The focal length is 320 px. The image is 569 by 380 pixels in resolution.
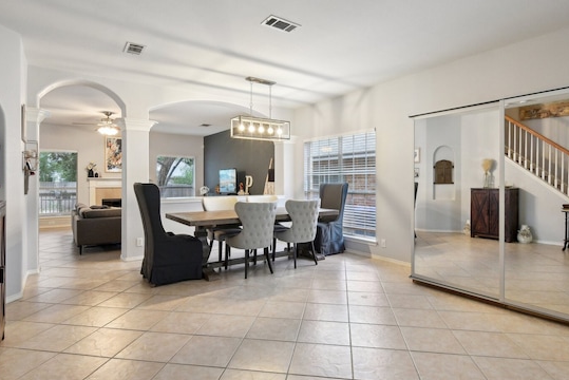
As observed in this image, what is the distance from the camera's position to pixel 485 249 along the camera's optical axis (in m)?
3.49

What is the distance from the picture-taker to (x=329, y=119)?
18.8 ft

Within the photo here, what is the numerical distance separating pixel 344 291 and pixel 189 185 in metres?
8.52

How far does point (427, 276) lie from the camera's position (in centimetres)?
376

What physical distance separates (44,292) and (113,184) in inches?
245

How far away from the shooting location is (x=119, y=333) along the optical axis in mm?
2617

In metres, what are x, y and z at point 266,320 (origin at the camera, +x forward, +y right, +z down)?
(2.82, -0.15, 1.13)

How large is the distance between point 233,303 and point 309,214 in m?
1.71

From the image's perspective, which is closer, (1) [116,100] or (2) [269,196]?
(1) [116,100]

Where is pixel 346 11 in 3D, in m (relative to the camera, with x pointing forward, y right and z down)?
(2.74, 0.54, -1.55)

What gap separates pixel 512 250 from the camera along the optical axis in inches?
128

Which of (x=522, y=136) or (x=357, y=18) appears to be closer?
(x=357, y=18)

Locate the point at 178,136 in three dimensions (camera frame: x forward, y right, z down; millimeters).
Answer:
(10616, -3449, -1755)

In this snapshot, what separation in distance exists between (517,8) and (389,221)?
296 cm

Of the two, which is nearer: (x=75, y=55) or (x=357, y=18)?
(x=357, y=18)

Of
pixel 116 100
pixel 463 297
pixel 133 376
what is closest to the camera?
pixel 133 376

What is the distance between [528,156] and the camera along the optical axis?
11.5ft

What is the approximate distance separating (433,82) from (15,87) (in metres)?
4.70

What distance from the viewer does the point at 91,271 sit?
439cm

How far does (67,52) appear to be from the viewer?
3.71 meters

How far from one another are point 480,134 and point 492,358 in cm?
232

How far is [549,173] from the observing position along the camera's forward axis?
136 inches

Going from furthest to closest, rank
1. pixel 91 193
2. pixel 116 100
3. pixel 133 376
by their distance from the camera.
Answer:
pixel 91 193
pixel 116 100
pixel 133 376
